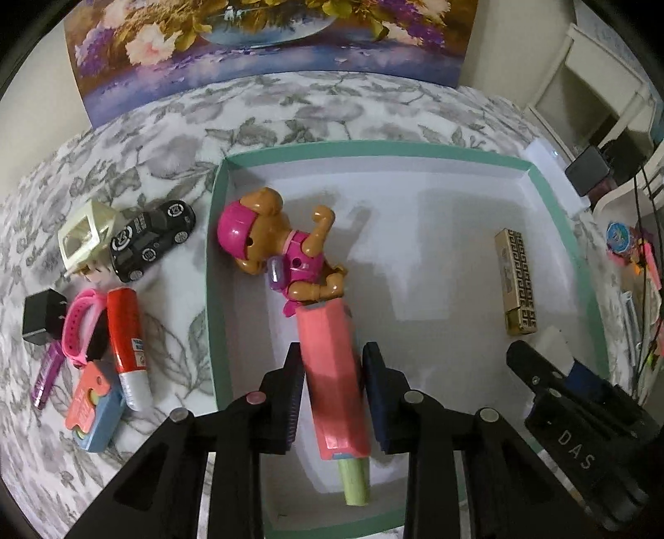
the spot at (470,304) z-depth - 15.3 centimetres
shallower of the spot at (200,107) and the spot at (145,276) - the spot at (145,276)
dist the spot at (518,285) to the spot at (145,276) - 26.3 centimetres
true distance the spot at (476,327) to the spot at (470,304) - 1.6 centimetres
camera-to-spot at (476,327) distance - 14.8 centimetres
depth to the spot at (518,285) - 14.4 centimetres
range the spot at (144,280) to the spot at (200,107) - 21.6 centimetres
